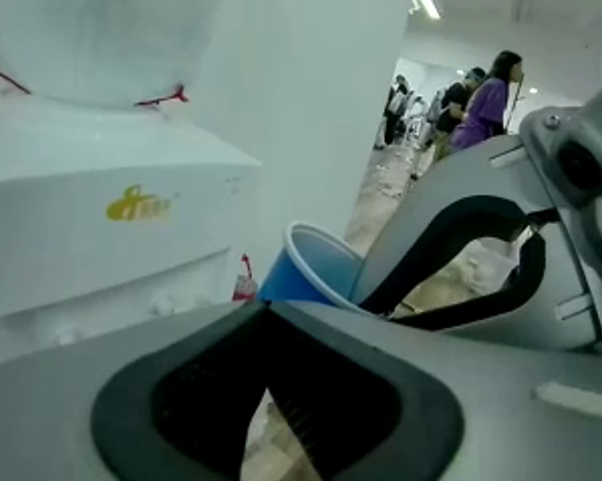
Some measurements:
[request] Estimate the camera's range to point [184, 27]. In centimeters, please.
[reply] 20.4 cm
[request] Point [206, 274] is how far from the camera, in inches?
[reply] 14.2 in
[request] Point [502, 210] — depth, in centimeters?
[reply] 11.7 cm
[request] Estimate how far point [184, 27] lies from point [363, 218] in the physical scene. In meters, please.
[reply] 2.685 m
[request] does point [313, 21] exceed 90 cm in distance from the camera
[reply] nope
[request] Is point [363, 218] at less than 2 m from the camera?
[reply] nope
